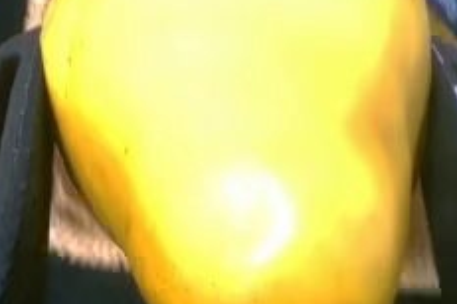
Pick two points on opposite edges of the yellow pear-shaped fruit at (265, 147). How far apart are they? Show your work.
Actual span ≈ 5.7 cm
Endpoints: (56, 118), (412, 168)
Apparent span = √((412 - 56)² + (168 - 118)²) = 359 px
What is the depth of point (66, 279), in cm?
24.5
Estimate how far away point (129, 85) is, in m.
0.093
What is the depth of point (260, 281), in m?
0.076
